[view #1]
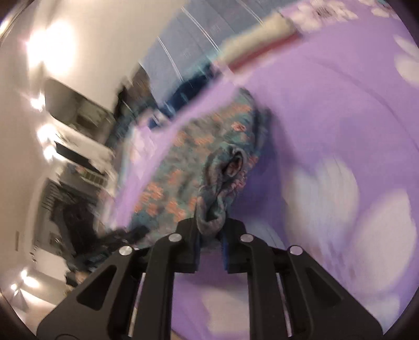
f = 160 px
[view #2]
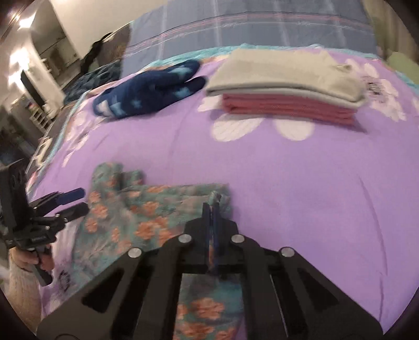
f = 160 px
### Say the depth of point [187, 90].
32.5 centimeters

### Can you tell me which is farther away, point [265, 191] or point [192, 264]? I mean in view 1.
point [265, 191]

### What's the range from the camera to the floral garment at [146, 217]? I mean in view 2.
14.6 centimeters

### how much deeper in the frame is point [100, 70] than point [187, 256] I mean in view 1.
120.9 centimeters

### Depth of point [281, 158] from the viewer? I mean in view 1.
17.7 centimeters

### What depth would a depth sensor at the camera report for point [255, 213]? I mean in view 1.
17.3 centimeters

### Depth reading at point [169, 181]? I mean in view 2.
17.5 centimeters

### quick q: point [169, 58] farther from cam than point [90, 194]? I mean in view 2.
yep

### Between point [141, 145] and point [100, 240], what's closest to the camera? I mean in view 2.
point [100, 240]

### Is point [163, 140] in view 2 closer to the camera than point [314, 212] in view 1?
nope

